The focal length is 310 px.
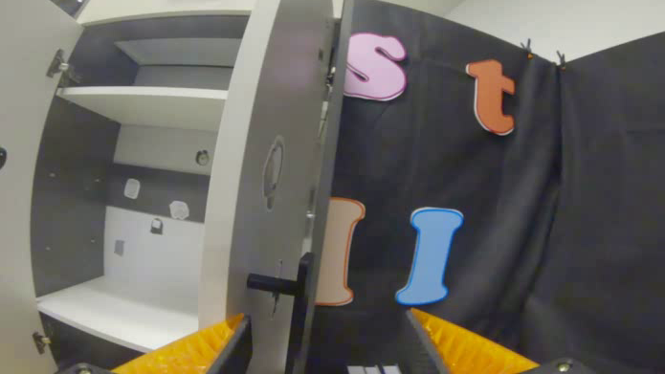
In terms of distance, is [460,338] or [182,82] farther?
[182,82]

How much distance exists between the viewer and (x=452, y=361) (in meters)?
0.092

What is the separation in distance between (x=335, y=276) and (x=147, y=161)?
0.564 metres

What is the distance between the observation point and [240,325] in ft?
0.427

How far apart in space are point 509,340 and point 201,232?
1.015m

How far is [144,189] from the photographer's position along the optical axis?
0.620 meters

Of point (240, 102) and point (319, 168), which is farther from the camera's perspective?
point (319, 168)

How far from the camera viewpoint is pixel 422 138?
0.756m

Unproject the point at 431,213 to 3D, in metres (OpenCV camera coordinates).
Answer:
(0.255, 0.078, 0.759)

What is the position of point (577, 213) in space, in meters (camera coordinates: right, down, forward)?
(0.712, 0.085, 0.679)

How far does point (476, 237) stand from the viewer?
77.5 centimetres

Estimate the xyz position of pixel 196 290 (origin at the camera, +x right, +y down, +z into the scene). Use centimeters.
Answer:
(-31.6, 27.4, 62.7)

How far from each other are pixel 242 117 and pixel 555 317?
0.983 m

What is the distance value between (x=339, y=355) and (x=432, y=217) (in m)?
0.509

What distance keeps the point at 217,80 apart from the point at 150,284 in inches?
22.81

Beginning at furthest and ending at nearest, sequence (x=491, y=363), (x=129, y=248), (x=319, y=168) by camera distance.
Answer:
(x=129, y=248) > (x=319, y=168) > (x=491, y=363)

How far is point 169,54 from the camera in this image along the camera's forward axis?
0.560m

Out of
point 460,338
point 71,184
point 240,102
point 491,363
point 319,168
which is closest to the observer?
point 491,363

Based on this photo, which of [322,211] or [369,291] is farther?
[369,291]

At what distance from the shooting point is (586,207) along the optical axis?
0.654m

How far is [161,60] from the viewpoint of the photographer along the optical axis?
1.970 feet

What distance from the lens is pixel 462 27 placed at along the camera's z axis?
2.671ft

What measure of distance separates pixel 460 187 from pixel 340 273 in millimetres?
405
